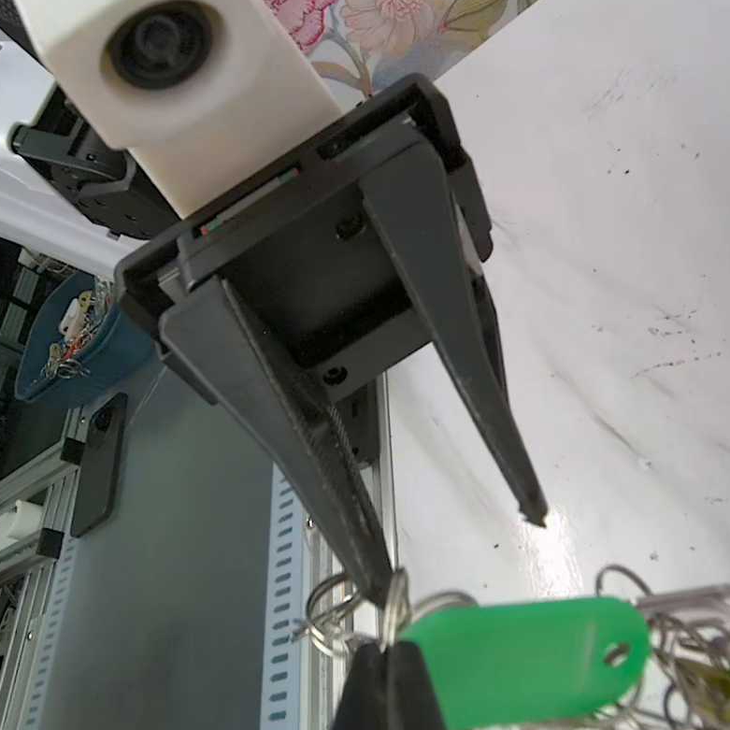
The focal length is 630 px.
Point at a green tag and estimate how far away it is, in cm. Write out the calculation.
Position in the image: (489, 650)
Opposite edges: (521, 604), (536, 722)
Size in pixels = √((536 − 521)² + (722 − 604)²) = 119 px
True size ≈ 2.0 cm
Distance from the camera = focal length × true size ÷ size in pixels = 630 × 2.0 ÷ 119 = 10.6 cm
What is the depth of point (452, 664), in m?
0.102
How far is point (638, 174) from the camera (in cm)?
42.5
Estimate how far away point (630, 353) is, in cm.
37.5
